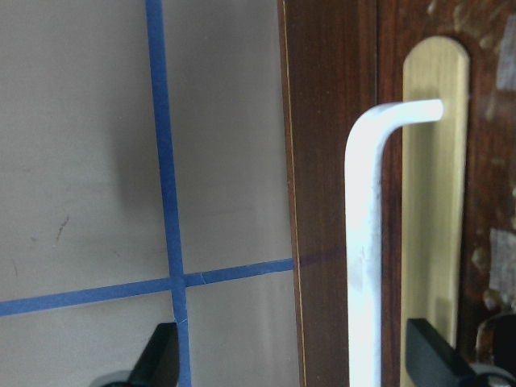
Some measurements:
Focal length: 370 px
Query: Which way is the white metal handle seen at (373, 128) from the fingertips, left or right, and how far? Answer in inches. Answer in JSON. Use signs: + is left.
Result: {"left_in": -1.0}
